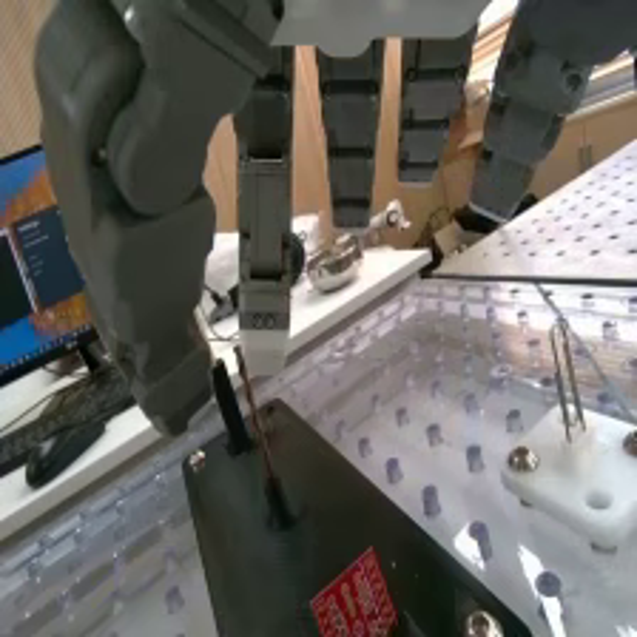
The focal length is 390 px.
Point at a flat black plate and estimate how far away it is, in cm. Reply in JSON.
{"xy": [228, 530], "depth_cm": 16.6}
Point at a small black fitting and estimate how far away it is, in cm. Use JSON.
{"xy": [280, 501], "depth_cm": 15.6}
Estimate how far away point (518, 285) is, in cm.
27.8
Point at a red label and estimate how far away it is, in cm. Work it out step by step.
Position in the image: (356, 595)
Edges: (315, 612), (385, 589)
Size in the image = √((385 - 315)² + (612 - 589)²) = 74 px
True size ≈ 1.9 cm
Distance = focal length × true size / size in the image = 390 × 1.9 / 74 = 10.0 cm
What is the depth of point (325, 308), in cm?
68.6
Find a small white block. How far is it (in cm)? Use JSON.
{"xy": [553, 490], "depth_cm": 12.2}
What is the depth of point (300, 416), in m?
0.23
